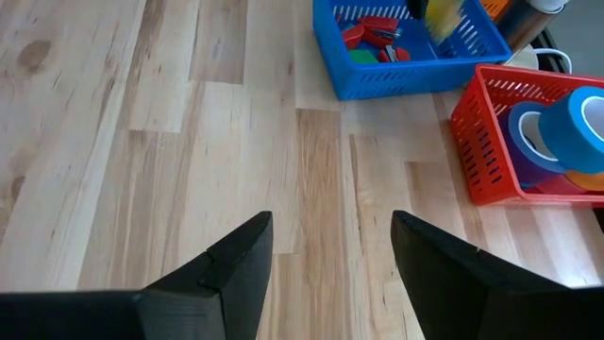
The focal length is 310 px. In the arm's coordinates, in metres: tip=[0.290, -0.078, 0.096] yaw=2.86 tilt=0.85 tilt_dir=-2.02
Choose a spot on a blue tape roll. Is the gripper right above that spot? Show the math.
Blue tape roll: pixel (571, 126)
Where the gripper would land: (292, 270)
Error right in the picture ≈ 0.180 m
Error up in the picture ≈ 0.090 m
Picture right, in the arm's axes = (cos(yaw), sin(yaw)) = (cos(2.86), sin(2.86)) = (-0.961, 0.278)
Picture up, in the arm's axes = (-sin(yaw), cos(yaw)) = (-0.278, -0.961)
Move = error right × picture right + error up × picture up = 0.180 × (-0.961, 0.278) + 0.090 × (-0.278, -0.961) = (-0.198, -0.036) m
Goal = tip + move = (0.290, -0.078) + (-0.198, -0.036) = (0.092, -0.114) m
Distance to move = √((-0.198)² + (-0.036)²) = 0.201 m
Lined up (within 0.02 m)? 0.201 ≥ 0.02, so no
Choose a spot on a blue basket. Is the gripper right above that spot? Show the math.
Blue basket: pixel (439, 69)
Where the gripper would land: (292, 270)
Error right in the picture ≈ 0.110 m
Error up in the picture ≈ 0.154 m
Picture right, in the arm's axes = (cos(yaw), sin(yaw)) = (cos(2.86), sin(2.86)) = (-0.961, 0.278)
Picture up, in the arm's axes = (-sin(yaw), cos(yaw)) = (-0.278, -0.961)
Move = error right × picture right + error up × picture up = 0.110 × (-0.961, 0.278) + 0.154 × (-0.278, -0.961) = (-0.149, -0.117) m
Goal = tip + move = (0.290, -0.078) + (-0.149, -0.117) = (0.141, -0.195) m
Distance to move = √((-0.149)² + (-0.117)²) = 0.189 m
Lined up (within 0.02 m)? 0.189 ≥ 0.02, so no
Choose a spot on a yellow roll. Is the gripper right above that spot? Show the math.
Yellow roll: pixel (590, 182)
Where the gripper would land: (292, 270)
Error right in the picture ≈ 0.230 m
Error up in the picture ≈ 0.068 m
Picture right, in the arm's axes = (cos(yaw), sin(yaw)) = (cos(2.86), sin(2.86)) = (-0.961, 0.278)
Picture up, in the arm's axes = (-sin(yaw), cos(yaw)) = (-0.278, -0.961)
Move = error right × picture right + error up × picture up = 0.230 × (-0.961, 0.278) + 0.068 × (-0.278, -0.961) = (-0.240, -0.001) m
Goal = tip + move = (0.290, -0.078) + (-0.240, -0.001) = (0.050, -0.079) m
Distance to move = √((-0.240)² + (-0.001)²) = 0.240 m
Lined up (within 0.02 m)? 0.240 ≥ 0.02, so no
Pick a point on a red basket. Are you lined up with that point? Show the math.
Red basket: pixel (504, 85)
Where the gripper would land: (292, 270)
Error right in the picture ≈ 0.172 m
Error up in the picture ≈ 0.151 m
Picture right, in the arm's axes = (cos(yaw), sin(yaw)) = (cos(2.86), sin(2.86)) = (-0.961, 0.278)
Picture up, in the arm's axes = (-sin(yaw), cos(yaw)) = (-0.278, -0.961)
Move = error right × picture right + error up × picture up = 0.172 × (-0.961, 0.278) + 0.151 × (-0.278, -0.961) = (-0.207, -0.097) m
Goal = tip + move = (0.290, -0.078) + (-0.207, -0.097) = (0.083, -0.175) m
Distance to move = √((-0.207)² + (-0.097)²) = 0.229 m
Lined up (within 0.02 m)? 0.229 ≥ 0.02, so no
